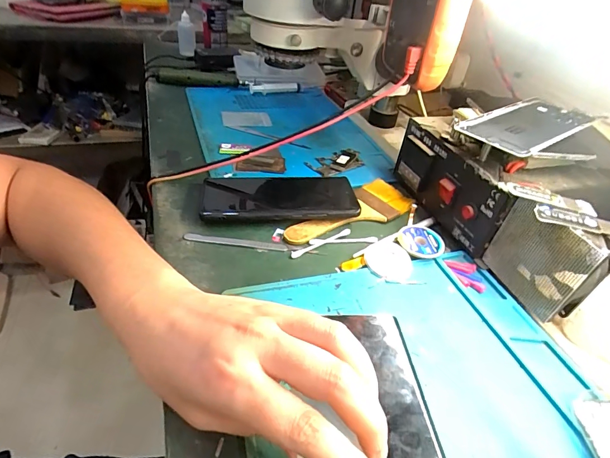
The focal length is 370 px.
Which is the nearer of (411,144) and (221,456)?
(221,456)

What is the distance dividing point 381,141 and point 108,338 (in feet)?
3.388

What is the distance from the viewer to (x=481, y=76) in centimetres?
67.0

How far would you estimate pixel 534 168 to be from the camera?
0.341 meters

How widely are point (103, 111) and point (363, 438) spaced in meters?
1.053

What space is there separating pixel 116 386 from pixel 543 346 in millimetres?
1077

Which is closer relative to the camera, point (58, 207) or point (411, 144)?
point (58, 207)

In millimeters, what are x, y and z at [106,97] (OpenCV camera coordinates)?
(-560, -371, 1033)

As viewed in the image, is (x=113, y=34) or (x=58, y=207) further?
(x=113, y=34)

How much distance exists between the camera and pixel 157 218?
37.4 cm

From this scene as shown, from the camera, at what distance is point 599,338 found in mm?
308

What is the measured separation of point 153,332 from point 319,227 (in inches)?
8.21

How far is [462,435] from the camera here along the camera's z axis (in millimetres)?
230

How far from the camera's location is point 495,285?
33.9 cm

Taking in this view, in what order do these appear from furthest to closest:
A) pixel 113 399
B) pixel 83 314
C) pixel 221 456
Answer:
pixel 83 314 → pixel 113 399 → pixel 221 456

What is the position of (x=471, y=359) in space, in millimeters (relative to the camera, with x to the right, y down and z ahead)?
(124, 98, 274)

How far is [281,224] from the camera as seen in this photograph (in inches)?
14.92

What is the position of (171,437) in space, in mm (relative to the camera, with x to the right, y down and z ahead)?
(-78, 122, 214)

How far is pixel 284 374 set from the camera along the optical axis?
0.586 feet

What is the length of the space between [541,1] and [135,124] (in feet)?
2.861

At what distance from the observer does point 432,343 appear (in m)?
0.285

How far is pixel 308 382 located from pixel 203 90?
1.970ft

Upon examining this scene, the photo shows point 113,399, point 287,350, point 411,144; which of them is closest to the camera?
point 287,350
